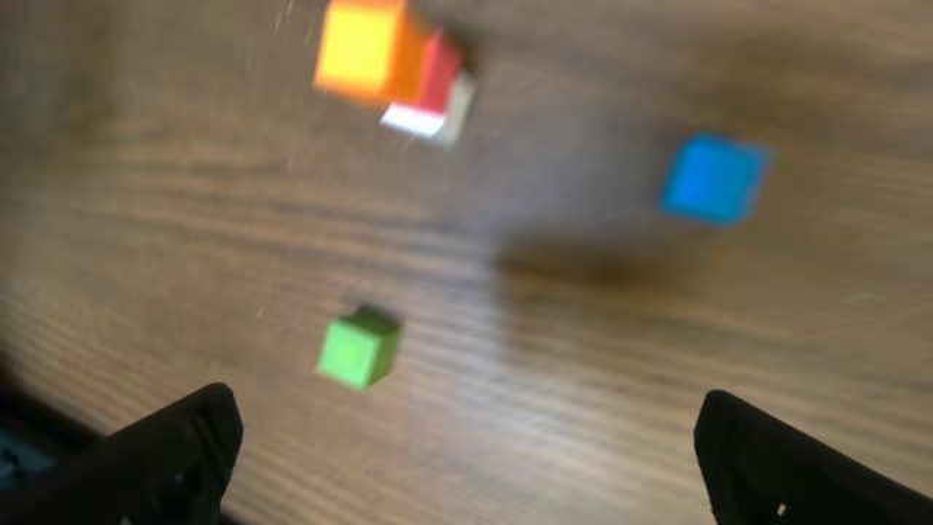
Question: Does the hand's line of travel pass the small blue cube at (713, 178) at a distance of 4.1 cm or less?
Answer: No

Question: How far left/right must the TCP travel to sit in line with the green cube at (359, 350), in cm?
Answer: Left by 6.0 cm

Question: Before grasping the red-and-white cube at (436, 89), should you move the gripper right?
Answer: No

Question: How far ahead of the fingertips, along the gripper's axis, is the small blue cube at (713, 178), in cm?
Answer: 10.7 cm

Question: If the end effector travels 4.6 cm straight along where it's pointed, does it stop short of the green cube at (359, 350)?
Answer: Yes

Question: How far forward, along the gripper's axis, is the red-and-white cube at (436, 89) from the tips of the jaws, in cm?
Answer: 14.5 cm

